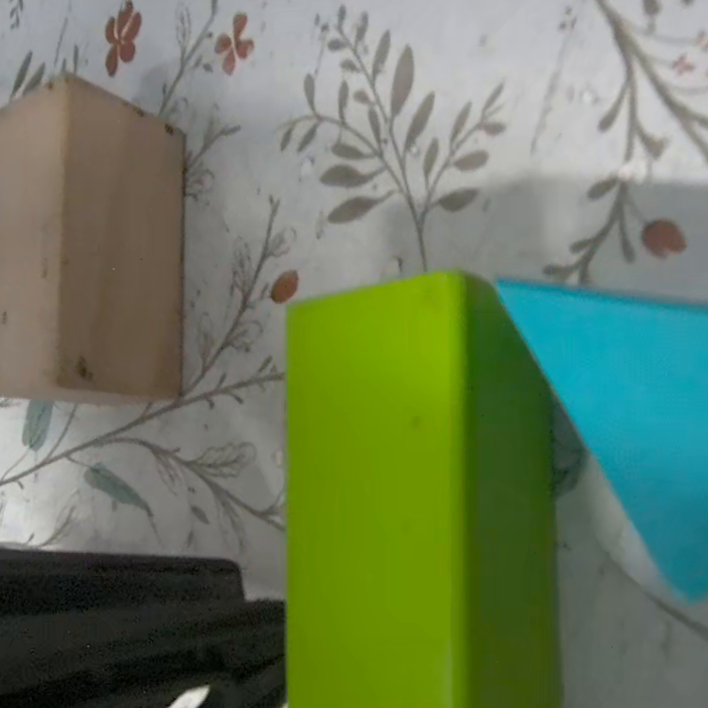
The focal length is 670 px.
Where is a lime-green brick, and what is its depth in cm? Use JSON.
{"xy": [422, 603], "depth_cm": 8.3}
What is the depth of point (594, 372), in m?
0.071
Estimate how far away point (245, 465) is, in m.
0.142
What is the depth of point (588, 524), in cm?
10.2
